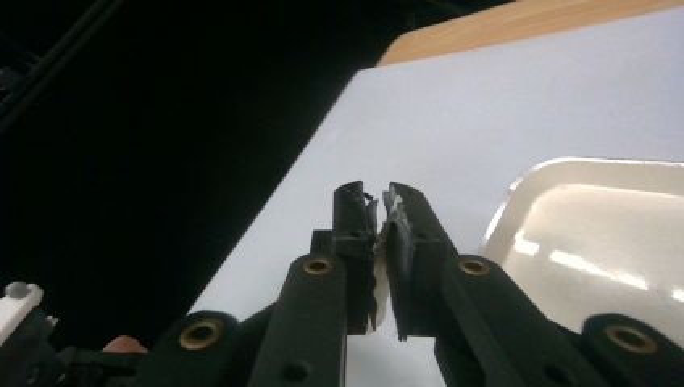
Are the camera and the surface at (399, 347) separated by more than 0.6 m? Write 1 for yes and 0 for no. 0
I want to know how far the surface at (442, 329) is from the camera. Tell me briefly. Around 0.081 m.
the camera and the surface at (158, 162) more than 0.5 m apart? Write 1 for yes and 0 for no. 1
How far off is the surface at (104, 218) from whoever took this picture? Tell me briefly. The camera is 0.682 m from the surface at (104, 218).
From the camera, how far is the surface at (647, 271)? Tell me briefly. Approximately 0.167 m.
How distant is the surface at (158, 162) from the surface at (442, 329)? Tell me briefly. It comes to 0.754 m.
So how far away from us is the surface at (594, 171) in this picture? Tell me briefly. Its depth is about 0.199 m.
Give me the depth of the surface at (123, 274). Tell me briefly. Roughly 0.708 m from the viewpoint.
